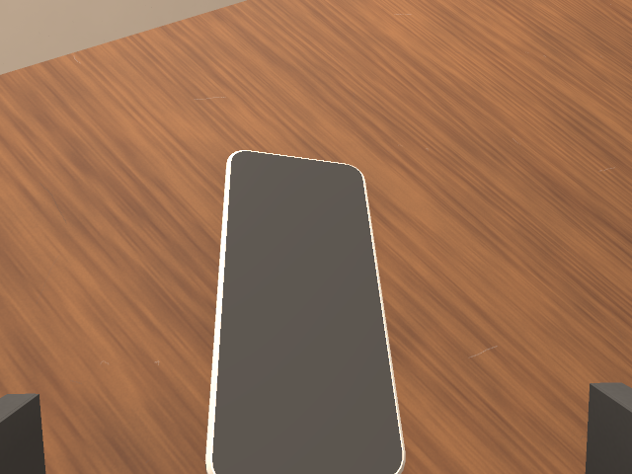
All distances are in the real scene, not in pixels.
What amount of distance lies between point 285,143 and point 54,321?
0.14 metres

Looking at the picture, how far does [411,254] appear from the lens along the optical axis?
0.22 metres

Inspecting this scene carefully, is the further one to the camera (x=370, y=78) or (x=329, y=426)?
(x=370, y=78)

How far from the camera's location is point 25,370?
0.15 meters

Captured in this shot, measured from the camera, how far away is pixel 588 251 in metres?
0.25

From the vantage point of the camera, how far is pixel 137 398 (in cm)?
15.3

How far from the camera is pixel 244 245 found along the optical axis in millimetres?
188

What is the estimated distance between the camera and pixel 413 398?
179 millimetres

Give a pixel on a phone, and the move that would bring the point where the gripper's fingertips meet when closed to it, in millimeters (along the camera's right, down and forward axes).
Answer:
[299, 326], offset (-7, -5, 88)

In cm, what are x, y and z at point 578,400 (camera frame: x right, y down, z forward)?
(12.1, 7.6, 19.9)

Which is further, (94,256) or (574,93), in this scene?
(574,93)

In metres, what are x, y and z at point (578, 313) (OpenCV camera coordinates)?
(0.138, 0.040, 0.227)

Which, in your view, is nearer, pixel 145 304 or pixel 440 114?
pixel 145 304

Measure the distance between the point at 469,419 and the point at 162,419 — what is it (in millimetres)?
123

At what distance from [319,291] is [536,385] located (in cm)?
11.0

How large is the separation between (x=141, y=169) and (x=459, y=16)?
0.31 m

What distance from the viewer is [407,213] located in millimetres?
233

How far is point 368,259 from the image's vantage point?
0.658 feet
